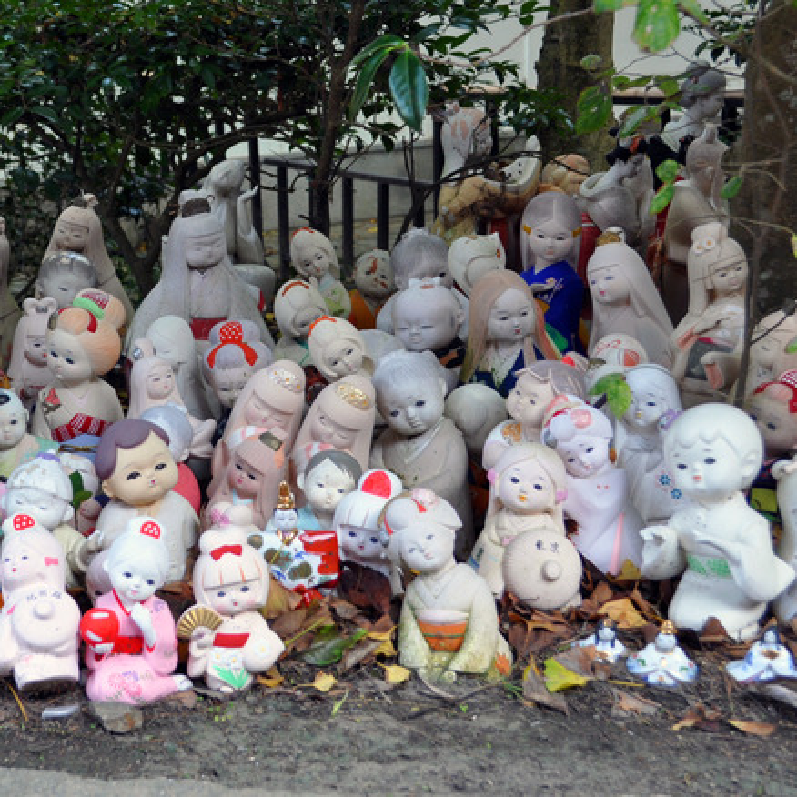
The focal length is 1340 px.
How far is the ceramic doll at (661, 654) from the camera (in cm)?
377.3
